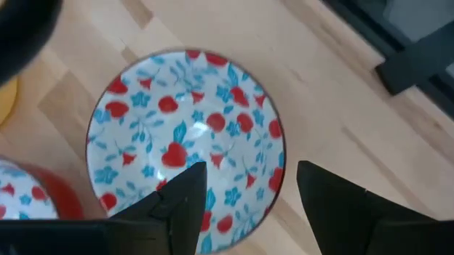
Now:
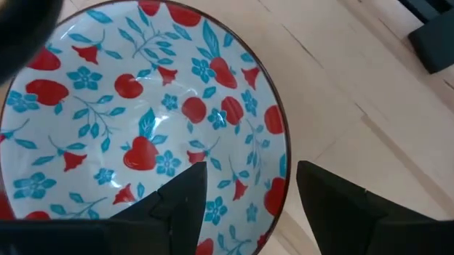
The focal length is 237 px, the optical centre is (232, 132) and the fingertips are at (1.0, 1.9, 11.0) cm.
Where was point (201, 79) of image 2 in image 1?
[223, 100]
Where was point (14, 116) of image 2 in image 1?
[96, 126]
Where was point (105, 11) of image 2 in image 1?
[163, 57]
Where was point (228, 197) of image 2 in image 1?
[241, 186]
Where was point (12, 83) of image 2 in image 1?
[97, 103]
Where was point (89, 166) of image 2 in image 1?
[138, 163]
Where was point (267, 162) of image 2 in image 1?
[270, 158]
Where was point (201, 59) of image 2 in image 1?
[223, 86]
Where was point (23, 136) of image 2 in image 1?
[100, 140]
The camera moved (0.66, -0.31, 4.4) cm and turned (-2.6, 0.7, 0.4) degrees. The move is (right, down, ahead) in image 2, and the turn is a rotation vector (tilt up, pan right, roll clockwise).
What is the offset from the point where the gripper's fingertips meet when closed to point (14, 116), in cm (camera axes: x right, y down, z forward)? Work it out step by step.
Match in image 1: (96, 126)
Lens distortion: small
Corrected for the turn = (96, 126) rotated by (2.6, -0.7, -0.4) degrees = (92, 116)
Parallax in x = 92 - 14 = 78 px
Pixels from centre = 92 - 232 = -140 px
Depth = (focal length * move right - pixels from centre * move ahead) / parallax = (237 * 0.66 - (-140) * 4.4) / 78 = (156.42 - (-616)) / 78 = 772.42 / 78 = 9.9 cm
Right of the camera ~ -9.3 cm
Down from the camera ~ -0.7 cm
Offset = (right, down, depth) - fingertips = (-9.3, -0.7, 9.9) - (1.0, 1.9, 11.0) = (-10.3, -2.6, -1.1) cm
Between the fingers? no
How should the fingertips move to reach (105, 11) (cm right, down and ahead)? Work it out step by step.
Match in image 1: (163, 57)
Lens distortion: small
Corrected for the turn = (163, 57) rotated by (2.6, -0.7, -0.4) degrees = (158, 45)
Parallax in x = 158 - 105 = 53 px
Pixels from centre = 158 - 232 = -74 px
Depth = (focal length * move right - pixels from centre * move ahead) / parallax = (237 * 0.66 - (-74) * 4.4) / 53 = (156.42 - (-325.6)) / 53 = 482.02 / 53 = 9.1 cm
Right of the camera = (x - centre x) * depth / focal length = (105 - 232) * 9.1 / 237 = -4.9 cm
Down from the camera = (y - centre y) * depth / focal length = (11 - 132) * 9.1 / 237 = -4.6 cm
Offset = (right, down, depth) - fingertips = (-4.9, -4.6, 9.1) - (1.0, 1.9, 11.0) = (-5.9, -6.5, -1.9) cm
Between the fingers? no
